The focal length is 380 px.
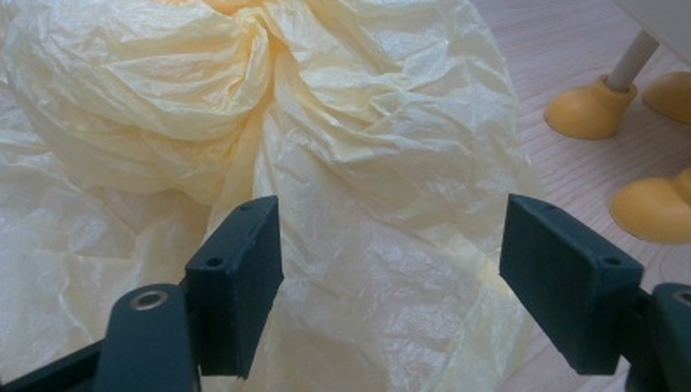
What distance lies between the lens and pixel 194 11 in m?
0.123

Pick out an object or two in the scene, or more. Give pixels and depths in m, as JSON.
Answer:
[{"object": "bag", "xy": [357, 166], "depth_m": 0.131}]

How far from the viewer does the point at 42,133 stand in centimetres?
12.3

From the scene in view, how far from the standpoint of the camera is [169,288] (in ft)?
0.215

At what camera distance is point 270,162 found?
0.132 m

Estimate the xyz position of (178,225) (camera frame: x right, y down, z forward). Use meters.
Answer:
(-0.067, 0.012, 0.153)

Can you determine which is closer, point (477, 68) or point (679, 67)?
point (477, 68)

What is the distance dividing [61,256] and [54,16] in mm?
78

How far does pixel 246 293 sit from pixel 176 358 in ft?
0.068

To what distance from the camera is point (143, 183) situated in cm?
14.0

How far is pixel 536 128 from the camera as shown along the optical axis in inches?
9.61

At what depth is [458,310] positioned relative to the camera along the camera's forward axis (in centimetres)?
16.4

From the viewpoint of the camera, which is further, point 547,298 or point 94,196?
point 94,196

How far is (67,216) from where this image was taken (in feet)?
0.465

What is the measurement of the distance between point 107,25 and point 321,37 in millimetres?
68

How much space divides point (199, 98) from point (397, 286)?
0.099 meters

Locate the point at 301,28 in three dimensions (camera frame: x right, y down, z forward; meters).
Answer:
(-0.016, -0.061, 0.139)
